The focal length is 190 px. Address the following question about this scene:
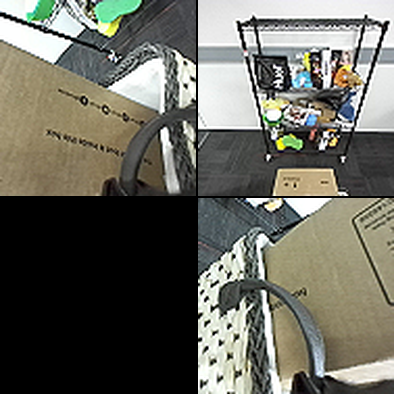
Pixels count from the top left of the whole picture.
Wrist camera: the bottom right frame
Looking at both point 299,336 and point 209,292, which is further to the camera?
point 209,292

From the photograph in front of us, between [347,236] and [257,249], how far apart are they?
10.3 centimetres

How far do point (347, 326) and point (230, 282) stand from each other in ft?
0.412

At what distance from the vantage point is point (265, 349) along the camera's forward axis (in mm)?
163

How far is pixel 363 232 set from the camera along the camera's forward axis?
158 millimetres

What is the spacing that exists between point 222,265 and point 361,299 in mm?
180

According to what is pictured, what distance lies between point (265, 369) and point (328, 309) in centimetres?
7.4

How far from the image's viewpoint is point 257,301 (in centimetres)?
18.3

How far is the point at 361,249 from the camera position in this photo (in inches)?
6.16

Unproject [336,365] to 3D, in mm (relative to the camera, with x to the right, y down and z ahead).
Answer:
(31, 54, 147)

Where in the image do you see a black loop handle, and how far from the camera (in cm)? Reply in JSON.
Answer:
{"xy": [303, 317], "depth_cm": 14.0}

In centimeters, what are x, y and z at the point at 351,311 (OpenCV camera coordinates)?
(4.2, 1.2, 15.0)

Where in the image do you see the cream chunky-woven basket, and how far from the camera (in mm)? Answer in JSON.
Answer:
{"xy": [213, 345], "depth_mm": 195}

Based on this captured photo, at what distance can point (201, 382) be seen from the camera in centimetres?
18.8

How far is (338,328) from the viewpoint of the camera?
0.503 feet

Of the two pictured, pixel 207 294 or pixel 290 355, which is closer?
pixel 290 355

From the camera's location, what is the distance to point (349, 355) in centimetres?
14.3

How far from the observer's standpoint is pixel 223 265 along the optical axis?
0.770 ft
